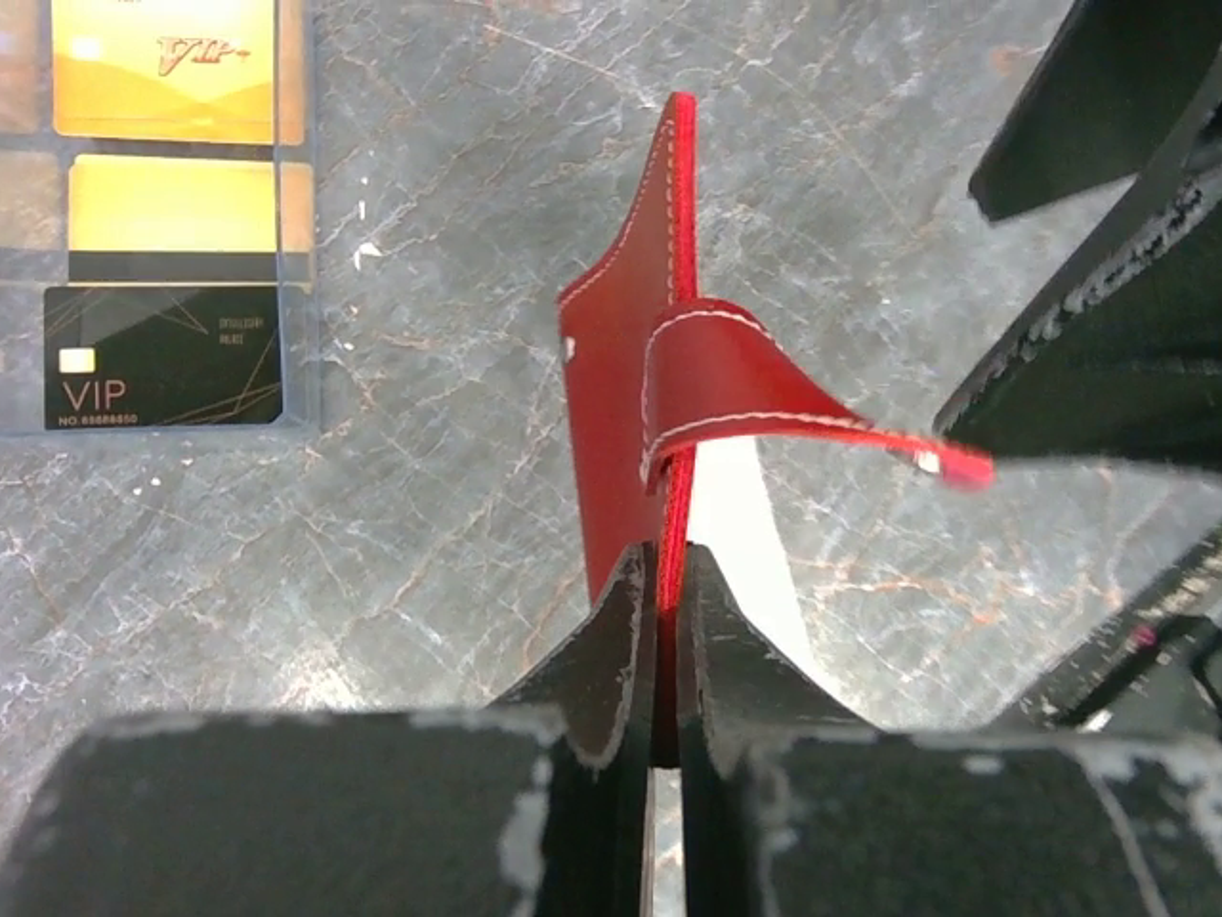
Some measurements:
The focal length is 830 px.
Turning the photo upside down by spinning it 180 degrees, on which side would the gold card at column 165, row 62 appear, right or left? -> Right
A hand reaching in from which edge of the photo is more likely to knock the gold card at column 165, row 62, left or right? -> Left
